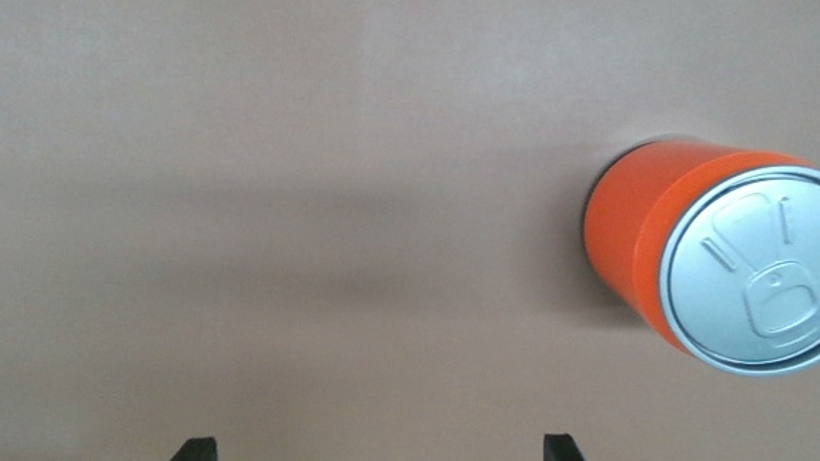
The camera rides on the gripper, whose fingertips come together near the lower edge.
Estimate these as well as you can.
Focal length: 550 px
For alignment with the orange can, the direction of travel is right.
